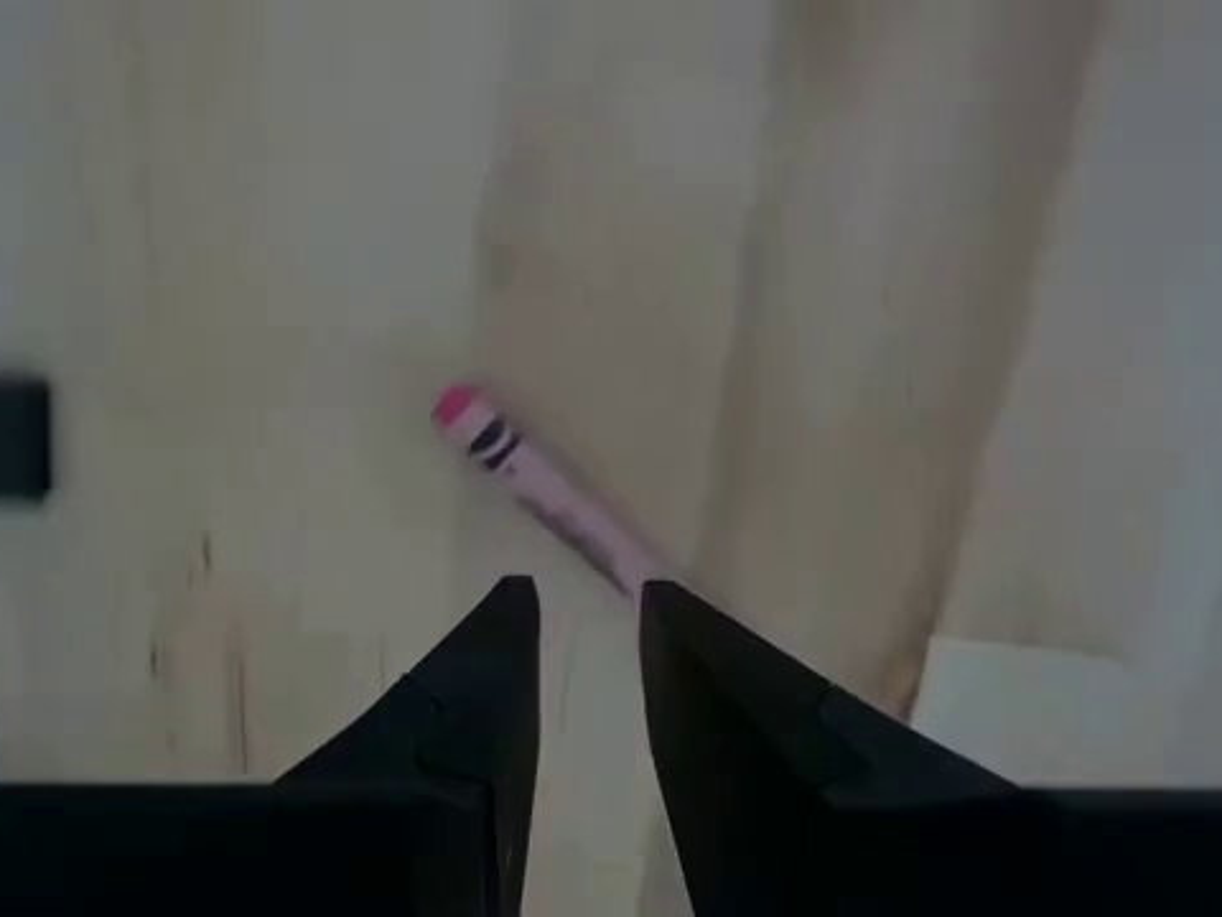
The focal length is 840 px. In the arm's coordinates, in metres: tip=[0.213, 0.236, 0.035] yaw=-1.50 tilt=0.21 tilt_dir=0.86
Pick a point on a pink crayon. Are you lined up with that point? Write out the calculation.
Pink crayon: at (487, 436)
Going straight down, the gripper lands at: (612, 511)
Offset right in the picture ≈ -0.023 m
Offset up in the picture ≈ 0.014 m
Picture right, in the arm's axes = (cos(yaw), sin(yaw)) = (cos(-1.50), sin(-1.50)) = (0.071, -0.997)
Picture up, in the arm's axes = (-sin(yaw), cos(yaw)) = (0.997, 0.071)
Move = offset right * picture right + offset up * picture up = -0.023 * (0.071, -0.997) + 0.014 * (0.997, 0.071) = (0.012, 0.024) m
Target = tip + move = (0.213, 0.236) + (0.012, 0.024) = (0.225, 0.260) m
Length of the move = sqrt(0.012^2 + 0.024^2) = 0.027 m
Lined up (within 0.02 m)? 0.027 >= 0.02, so no
